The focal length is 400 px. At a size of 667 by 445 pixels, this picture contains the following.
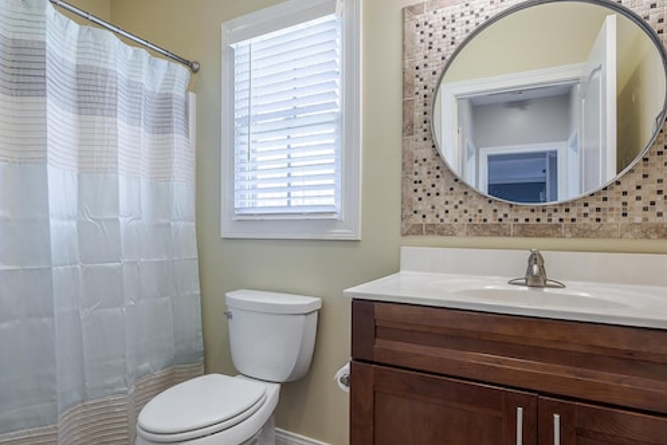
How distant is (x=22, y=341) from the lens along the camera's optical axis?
1.32 m

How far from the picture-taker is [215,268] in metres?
2.03

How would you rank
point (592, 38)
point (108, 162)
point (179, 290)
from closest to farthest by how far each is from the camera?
point (592, 38), point (108, 162), point (179, 290)

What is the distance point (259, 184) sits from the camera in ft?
6.29

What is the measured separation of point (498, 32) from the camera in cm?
144

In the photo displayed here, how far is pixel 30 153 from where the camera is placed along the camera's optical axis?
53.1 inches

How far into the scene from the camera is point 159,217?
186 centimetres

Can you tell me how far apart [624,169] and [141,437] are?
1735mm

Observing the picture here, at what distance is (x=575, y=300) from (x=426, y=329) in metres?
0.48

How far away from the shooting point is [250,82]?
196cm

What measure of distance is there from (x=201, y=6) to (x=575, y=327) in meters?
2.21

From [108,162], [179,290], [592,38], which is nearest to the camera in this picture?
[592,38]

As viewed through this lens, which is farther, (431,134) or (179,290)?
(179,290)

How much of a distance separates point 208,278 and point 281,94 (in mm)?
1000

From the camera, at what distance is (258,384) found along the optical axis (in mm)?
1535

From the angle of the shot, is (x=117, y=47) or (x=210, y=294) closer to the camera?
(x=117, y=47)

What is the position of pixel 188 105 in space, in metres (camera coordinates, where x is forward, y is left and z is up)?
(2.06, 0.76, 0.62)

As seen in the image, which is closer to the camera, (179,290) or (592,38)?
(592,38)

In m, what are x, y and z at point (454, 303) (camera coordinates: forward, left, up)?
(1.00, -0.30, -0.20)

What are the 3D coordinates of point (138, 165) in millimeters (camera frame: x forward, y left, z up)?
(1755, 878, 256)

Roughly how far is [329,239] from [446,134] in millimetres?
633

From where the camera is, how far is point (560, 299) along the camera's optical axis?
45.6 inches

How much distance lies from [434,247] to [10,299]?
1502 mm
